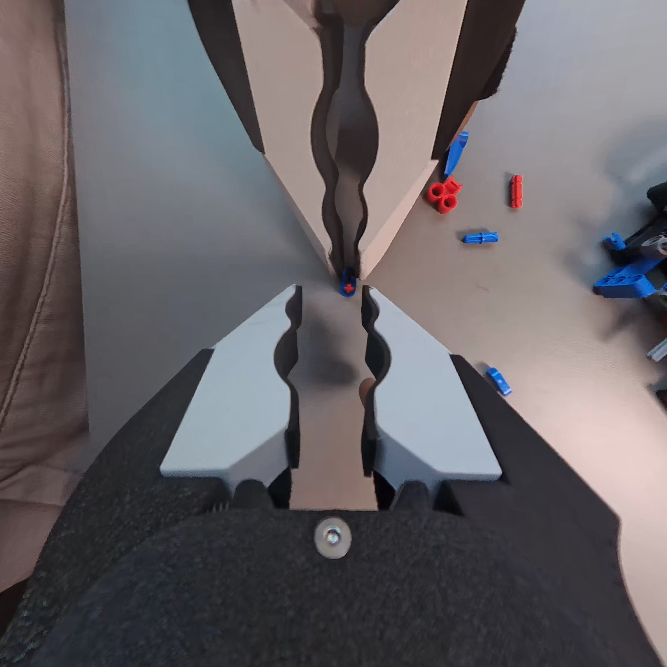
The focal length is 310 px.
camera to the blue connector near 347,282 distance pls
It's about 6.2 in away.
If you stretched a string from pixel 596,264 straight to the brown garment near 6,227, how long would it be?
10.8 in or so.
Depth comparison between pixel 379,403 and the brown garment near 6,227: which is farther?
The brown garment near 6,227 is deeper.
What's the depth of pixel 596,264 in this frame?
I'd say 6.2 in.
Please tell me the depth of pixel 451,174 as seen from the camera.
About 6.0 in.
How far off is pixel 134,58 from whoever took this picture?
That's 5.9 in.
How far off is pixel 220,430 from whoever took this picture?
Somewhere near 2.8 in.
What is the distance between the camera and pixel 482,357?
I'd say 6.4 in.
